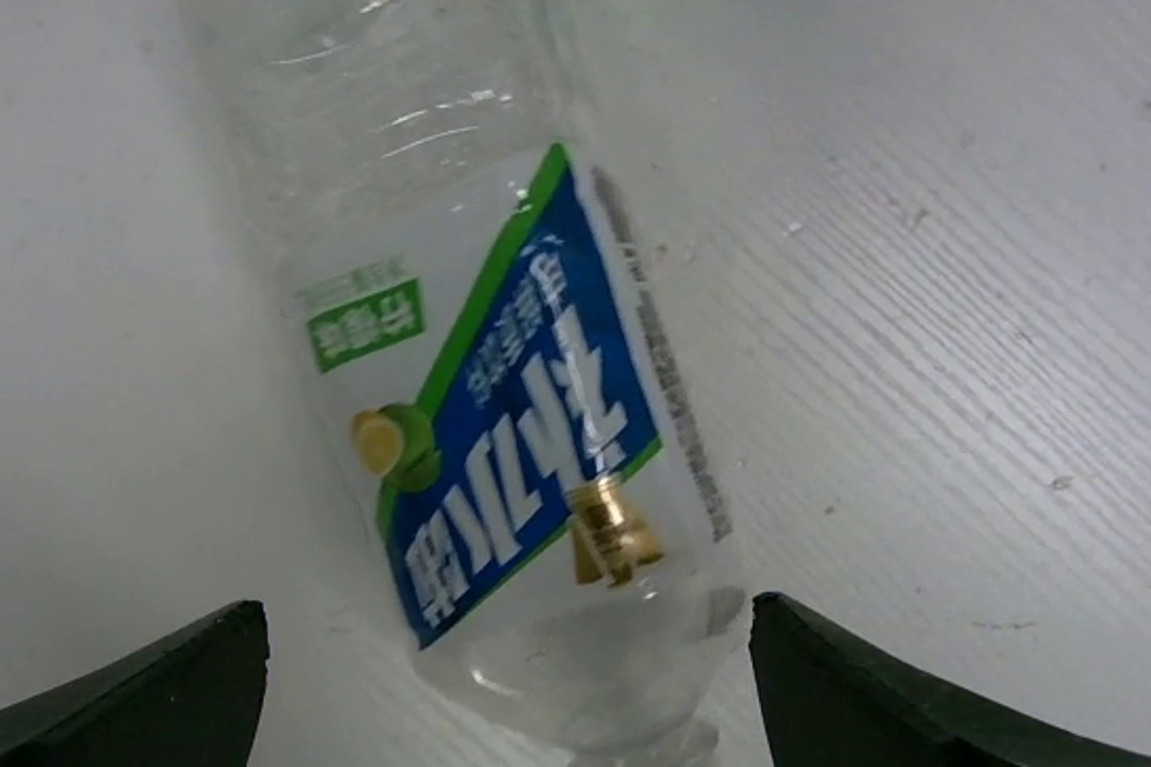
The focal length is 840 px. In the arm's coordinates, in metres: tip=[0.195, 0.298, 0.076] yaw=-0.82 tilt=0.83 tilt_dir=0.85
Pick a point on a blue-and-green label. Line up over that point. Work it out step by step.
Blue-and-green label: at (513, 439)
Where the gripper would land: (508, 615)
Error right in the image: about 0.004 m
Error up in the image: about 0.031 m
Image right, in the arm's axes = (cos(yaw), sin(yaw)) = (cos(-0.82), sin(-0.82)) = (0.682, -0.731)
Image up, in the arm's axes = (-sin(yaw), cos(yaw)) = (0.731, 0.682)
Move = error right * image right + error up * image up = 0.004 * (0.682, -0.731) + 0.031 * (0.731, 0.682) = (0.025, 0.018) m
New position = tip + move = (0.195, 0.298) + (0.025, 0.018) = (0.220, 0.316) m
Distance to move = sqrt(0.025^2 + 0.018^2) = 0.031 m
Lined up already (within 0.02 m)? 0.031 >= 0.02, so no
